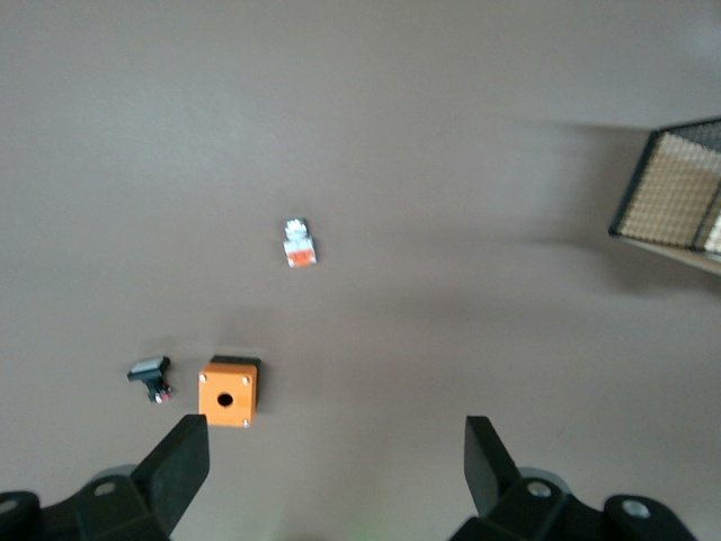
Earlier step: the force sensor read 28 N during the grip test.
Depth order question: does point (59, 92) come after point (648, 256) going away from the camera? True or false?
False.
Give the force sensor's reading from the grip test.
28 N
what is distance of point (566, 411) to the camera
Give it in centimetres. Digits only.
69.5
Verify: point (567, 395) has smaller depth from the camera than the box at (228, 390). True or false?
False.
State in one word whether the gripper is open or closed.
Open
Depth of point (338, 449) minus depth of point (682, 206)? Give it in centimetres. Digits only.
16.3
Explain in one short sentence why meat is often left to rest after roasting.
Resting lets the juices settle back through the meat, so less is lost when it's cut.
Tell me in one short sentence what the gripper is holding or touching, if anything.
The gripper isn't holding or touching anything.
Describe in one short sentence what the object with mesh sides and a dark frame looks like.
It looks like a mesh basket or bin, partly cut off by the edge of the photo.
